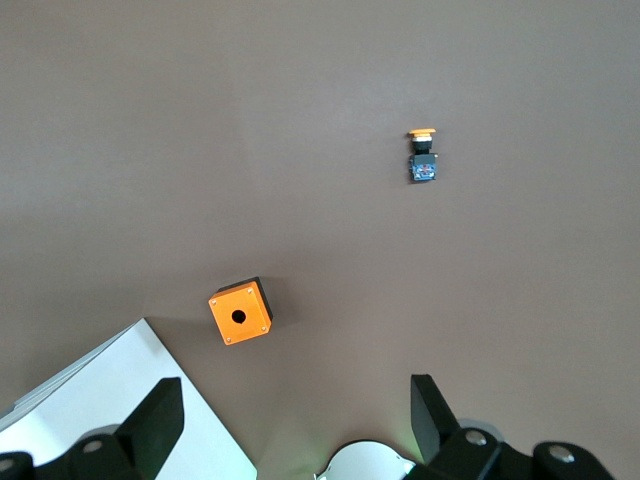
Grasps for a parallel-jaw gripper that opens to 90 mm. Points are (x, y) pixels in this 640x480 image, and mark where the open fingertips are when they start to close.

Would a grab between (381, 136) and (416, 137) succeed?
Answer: No

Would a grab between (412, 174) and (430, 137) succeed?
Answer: No

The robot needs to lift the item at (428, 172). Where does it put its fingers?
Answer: [[403, 155], [437, 155]]

